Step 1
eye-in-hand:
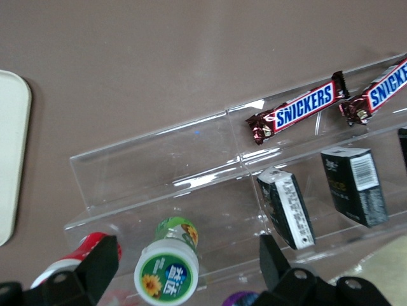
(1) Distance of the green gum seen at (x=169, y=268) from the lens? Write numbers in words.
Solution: twenty-one centimetres
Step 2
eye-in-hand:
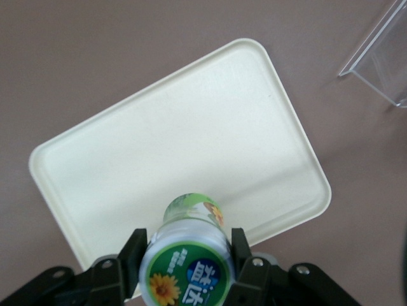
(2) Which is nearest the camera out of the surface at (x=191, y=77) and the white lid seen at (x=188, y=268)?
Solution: the white lid seen at (x=188, y=268)
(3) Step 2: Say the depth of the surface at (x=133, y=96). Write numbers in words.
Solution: thirty-five centimetres
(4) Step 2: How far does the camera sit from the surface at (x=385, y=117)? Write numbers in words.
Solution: thirty-four centimetres
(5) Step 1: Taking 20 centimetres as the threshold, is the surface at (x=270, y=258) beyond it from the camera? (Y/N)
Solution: N
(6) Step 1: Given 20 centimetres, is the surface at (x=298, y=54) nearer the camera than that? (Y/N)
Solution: N
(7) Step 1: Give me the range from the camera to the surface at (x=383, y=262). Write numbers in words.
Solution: twenty-one centimetres
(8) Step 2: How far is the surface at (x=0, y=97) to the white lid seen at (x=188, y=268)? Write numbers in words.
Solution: forty-two centimetres
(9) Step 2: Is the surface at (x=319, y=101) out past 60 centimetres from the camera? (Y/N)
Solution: N
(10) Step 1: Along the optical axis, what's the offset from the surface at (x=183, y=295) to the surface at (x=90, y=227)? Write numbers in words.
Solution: seventeen centimetres
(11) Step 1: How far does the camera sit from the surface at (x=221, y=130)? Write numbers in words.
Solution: thirty-seven centimetres
